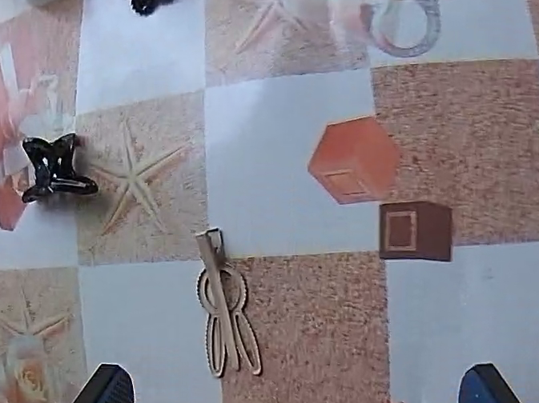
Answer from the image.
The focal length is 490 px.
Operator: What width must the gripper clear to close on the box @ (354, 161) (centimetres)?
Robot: 3.0cm.
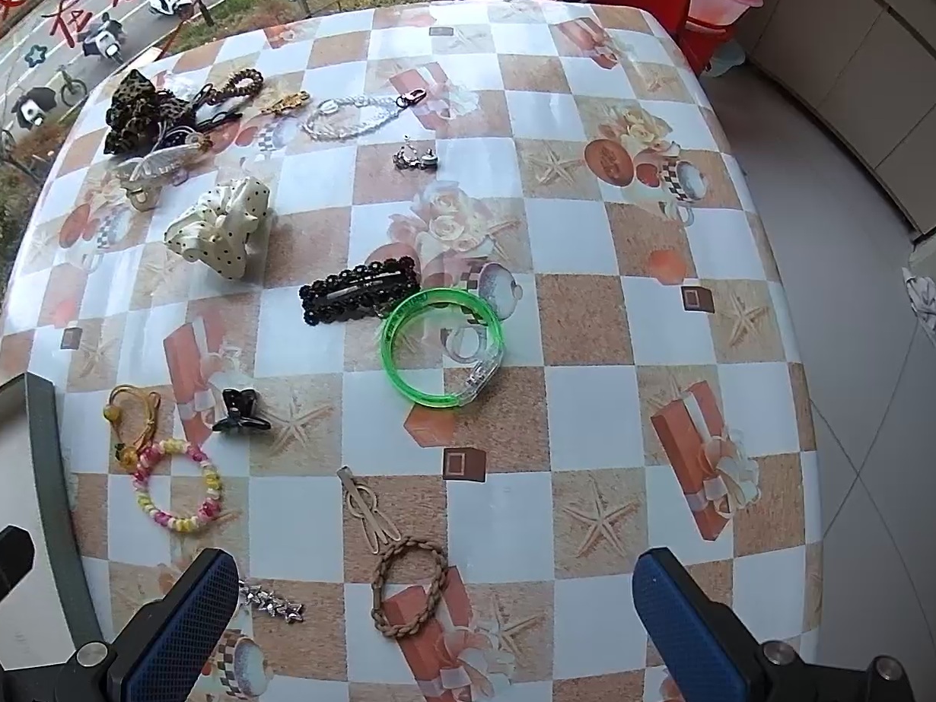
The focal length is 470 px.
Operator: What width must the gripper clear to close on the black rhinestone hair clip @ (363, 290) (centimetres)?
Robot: 3.4cm.
